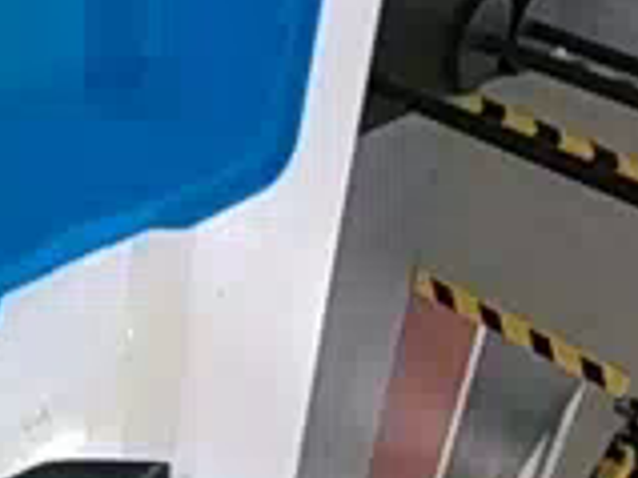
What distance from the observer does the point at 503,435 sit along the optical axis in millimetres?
5230

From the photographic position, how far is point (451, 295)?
2.908 m

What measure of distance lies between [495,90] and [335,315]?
87.3cm

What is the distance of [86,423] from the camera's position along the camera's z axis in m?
0.526

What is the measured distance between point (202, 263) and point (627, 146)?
2.211 metres

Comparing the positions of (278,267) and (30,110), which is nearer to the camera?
(30,110)

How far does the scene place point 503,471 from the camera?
18.550ft

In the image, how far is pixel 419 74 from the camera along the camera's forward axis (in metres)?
2.419

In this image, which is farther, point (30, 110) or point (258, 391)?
point (258, 391)

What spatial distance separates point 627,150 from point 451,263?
0.703m

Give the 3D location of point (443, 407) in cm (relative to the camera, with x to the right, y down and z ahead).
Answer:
(58.0, 77.3, 396.7)

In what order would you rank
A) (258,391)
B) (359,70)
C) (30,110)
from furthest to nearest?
1. (258,391)
2. (359,70)
3. (30,110)

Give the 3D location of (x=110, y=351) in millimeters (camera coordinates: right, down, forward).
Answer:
(-112, 62, 514)

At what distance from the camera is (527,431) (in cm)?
582.3

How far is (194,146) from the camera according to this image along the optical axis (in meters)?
0.415

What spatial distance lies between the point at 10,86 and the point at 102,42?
0.149 ft

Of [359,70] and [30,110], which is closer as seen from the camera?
[30,110]

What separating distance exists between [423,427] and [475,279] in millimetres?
1268

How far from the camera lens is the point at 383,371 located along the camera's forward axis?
3.178 metres

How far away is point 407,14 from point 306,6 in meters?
1.896

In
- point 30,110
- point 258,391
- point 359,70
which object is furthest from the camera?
point 258,391

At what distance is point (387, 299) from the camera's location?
2899 millimetres

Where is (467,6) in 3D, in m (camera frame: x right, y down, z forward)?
(0.432, -0.675, 2.462)
